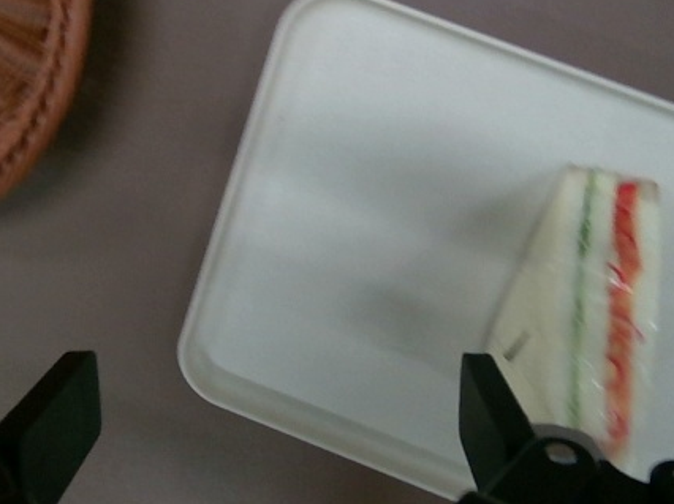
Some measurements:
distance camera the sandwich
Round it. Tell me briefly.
Close to 0.27 m.
